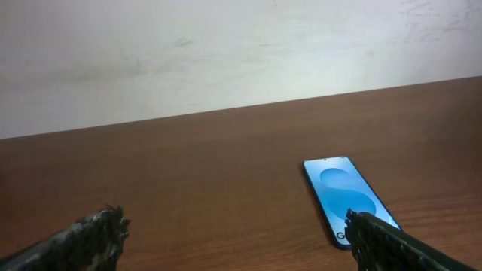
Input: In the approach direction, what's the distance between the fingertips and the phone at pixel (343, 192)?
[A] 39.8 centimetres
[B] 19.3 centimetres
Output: B
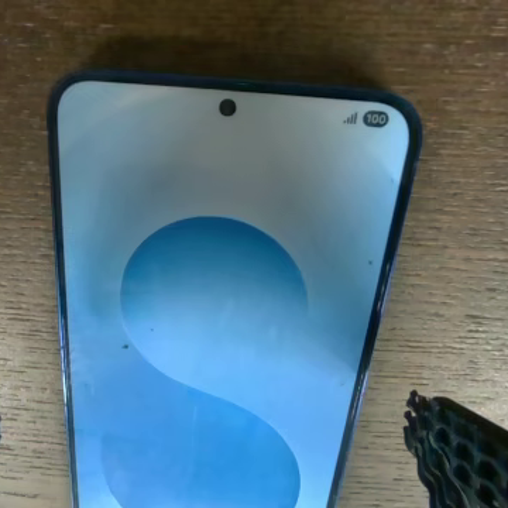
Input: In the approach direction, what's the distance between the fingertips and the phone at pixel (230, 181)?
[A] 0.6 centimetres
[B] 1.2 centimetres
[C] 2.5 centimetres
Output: C
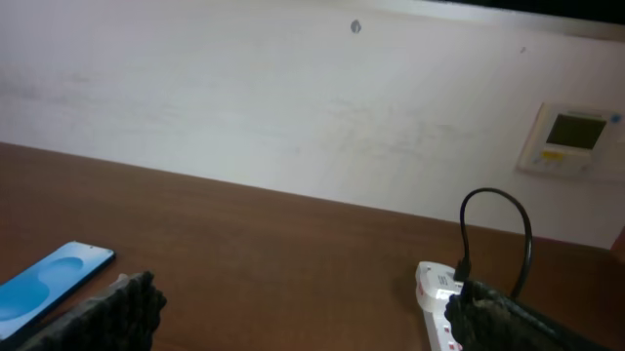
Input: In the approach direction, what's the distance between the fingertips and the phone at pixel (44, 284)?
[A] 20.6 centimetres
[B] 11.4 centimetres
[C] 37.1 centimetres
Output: A
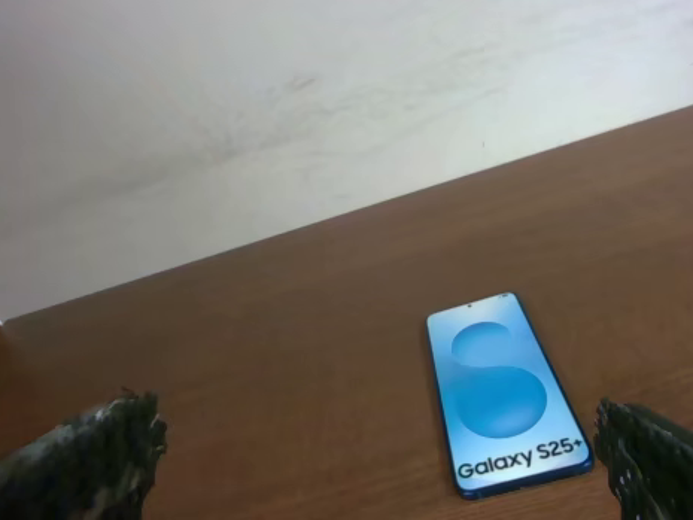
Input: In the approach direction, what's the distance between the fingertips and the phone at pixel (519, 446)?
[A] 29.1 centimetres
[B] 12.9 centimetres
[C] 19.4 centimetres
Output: B
